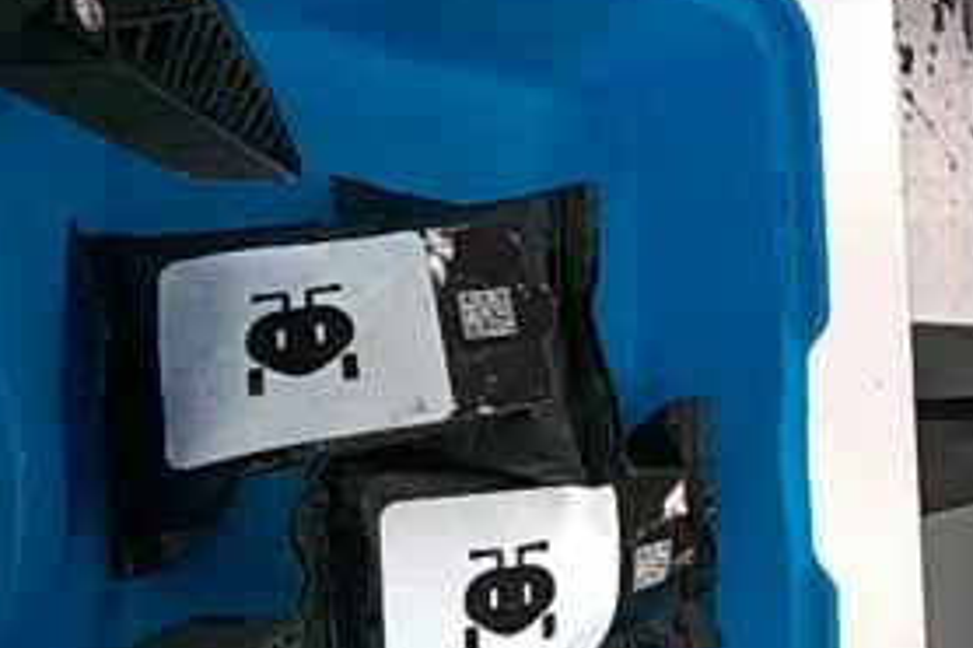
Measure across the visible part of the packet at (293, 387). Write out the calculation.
Actual span ≈ 11.1 cm
Opposite edges: (104, 406), (564, 361)
Apparent span = √((564 − 104)² + (406 − 361)²) = 462 px
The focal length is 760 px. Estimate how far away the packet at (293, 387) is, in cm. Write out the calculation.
Distance from the camera = focal length × actual span / apparent span = 760 × 11.1 / 462 = 18.3 cm
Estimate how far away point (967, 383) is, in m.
1.878
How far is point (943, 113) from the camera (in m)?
1.868
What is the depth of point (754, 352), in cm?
26.6
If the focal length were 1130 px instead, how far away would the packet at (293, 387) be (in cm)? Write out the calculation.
Distance from the camera = focal length × actual span / apparent span = 1130 × 11.1 / 462 = 27.1 cm
